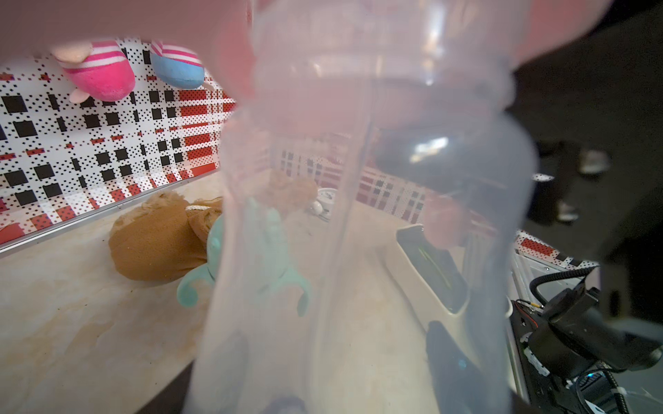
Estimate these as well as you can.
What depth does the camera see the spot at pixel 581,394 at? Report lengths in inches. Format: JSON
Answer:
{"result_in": 12.5}
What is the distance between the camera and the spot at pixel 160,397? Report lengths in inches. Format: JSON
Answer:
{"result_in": 1.8}
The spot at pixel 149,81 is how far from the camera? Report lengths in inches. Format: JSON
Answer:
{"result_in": 18.5}
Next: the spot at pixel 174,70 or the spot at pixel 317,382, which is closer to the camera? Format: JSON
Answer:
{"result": "spot at pixel 317,382"}
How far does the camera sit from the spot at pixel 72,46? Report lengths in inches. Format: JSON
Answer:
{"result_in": 11.0}
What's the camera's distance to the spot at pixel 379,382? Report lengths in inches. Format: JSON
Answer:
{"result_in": 2.1}
